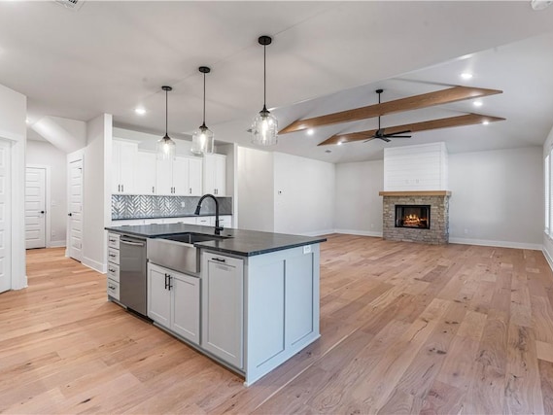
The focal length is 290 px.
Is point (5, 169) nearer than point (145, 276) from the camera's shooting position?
No

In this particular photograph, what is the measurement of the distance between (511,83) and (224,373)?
501 centimetres

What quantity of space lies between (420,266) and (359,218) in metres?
5.02

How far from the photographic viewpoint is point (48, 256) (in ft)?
21.5

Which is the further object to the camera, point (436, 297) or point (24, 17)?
point (436, 297)

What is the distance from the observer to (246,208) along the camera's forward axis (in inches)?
363

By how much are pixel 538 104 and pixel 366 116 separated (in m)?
2.79

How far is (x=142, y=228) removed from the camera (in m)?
3.41

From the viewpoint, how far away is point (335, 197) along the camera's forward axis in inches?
438

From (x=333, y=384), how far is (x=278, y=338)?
0.49 m

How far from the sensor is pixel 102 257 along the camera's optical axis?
5031 mm

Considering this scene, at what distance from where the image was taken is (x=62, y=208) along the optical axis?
311 inches

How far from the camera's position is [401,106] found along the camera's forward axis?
581cm

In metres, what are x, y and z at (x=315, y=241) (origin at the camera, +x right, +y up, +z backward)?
(0.34, -0.29, -2.54)

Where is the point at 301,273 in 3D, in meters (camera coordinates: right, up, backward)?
(0.21, -0.55, -2.46)

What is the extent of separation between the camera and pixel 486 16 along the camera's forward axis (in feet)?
7.42

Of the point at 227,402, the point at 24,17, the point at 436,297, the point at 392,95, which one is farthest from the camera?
the point at 392,95

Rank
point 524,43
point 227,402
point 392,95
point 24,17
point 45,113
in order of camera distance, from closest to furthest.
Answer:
point 227,402 < point 24,17 < point 524,43 < point 45,113 < point 392,95

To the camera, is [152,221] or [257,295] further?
[152,221]

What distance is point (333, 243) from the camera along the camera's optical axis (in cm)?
848

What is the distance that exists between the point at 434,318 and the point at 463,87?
391 centimetres

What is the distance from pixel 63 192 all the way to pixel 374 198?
936cm

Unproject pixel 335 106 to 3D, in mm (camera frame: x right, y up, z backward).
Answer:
(1330, 2261, -6575)
